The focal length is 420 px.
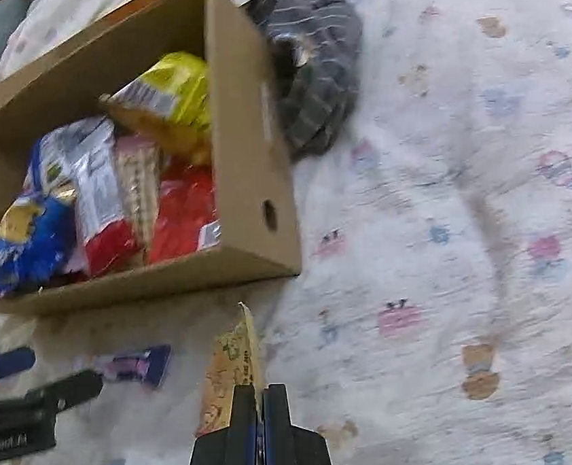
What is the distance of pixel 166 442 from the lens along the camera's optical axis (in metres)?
0.232

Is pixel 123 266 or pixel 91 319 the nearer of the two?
pixel 123 266

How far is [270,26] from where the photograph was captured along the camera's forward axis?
0.312 m

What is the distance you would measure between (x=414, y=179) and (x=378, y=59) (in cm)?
11.8

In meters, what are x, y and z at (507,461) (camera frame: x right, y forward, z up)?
(0.105, 0.152, -0.101)

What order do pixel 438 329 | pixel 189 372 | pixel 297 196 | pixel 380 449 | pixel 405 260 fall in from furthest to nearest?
1. pixel 297 196
2. pixel 189 372
3. pixel 405 260
4. pixel 438 329
5. pixel 380 449

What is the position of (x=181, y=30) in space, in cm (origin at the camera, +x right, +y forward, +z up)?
(-7.2, 27.0, 14.7)

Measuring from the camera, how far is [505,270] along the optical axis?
0.196 meters

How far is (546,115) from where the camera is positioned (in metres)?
0.217

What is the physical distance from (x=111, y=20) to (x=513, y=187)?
45.0 cm

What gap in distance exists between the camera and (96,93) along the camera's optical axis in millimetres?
322

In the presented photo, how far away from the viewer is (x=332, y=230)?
26.7 cm

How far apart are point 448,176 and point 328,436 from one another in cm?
16.6

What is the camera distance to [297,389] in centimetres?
21.5

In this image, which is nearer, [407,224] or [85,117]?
[407,224]

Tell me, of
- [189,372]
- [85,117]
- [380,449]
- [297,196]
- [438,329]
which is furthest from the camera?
[85,117]

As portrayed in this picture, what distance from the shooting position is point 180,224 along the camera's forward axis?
23.9 centimetres

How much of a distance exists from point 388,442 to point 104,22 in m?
0.506

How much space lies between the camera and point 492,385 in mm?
173

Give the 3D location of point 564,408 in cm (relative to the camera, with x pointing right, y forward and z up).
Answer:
(13.1, 15.0, -7.5)

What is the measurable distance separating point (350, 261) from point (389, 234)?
0.094 ft

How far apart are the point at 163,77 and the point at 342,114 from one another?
13.1cm
